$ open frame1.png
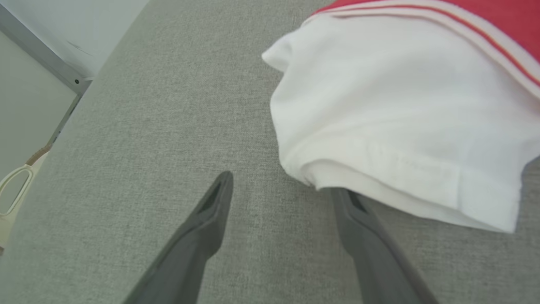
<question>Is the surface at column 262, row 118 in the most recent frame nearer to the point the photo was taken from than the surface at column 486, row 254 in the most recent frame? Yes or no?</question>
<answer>No.</answer>
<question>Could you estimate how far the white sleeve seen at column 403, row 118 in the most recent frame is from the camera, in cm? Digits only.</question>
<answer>9.4</answer>
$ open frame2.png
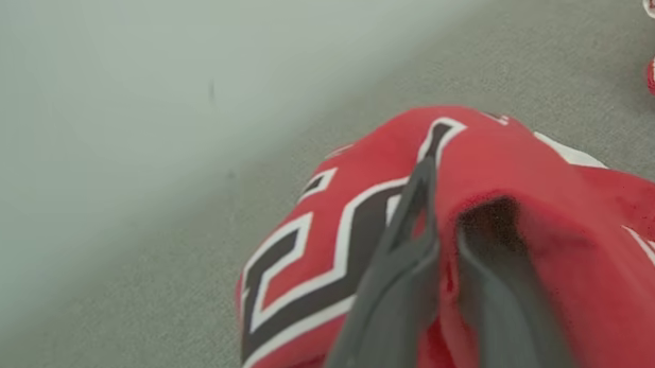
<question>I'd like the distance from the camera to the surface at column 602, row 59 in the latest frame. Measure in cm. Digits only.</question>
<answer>36.0</answer>
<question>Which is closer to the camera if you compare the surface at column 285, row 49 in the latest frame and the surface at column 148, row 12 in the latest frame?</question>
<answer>surface at column 148, row 12 in the latest frame</answer>
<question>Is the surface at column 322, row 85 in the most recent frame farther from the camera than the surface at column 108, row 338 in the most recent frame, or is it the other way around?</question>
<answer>surface at column 322, row 85 in the most recent frame</answer>
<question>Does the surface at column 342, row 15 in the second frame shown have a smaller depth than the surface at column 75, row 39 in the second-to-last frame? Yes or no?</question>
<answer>Yes.</answer>
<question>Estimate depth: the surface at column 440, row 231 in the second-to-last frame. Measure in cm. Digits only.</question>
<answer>10.0</answer>
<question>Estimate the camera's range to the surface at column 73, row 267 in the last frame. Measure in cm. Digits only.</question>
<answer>49.4</answer>
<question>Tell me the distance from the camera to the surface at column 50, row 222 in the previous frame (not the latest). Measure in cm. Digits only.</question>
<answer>17.7</answer>
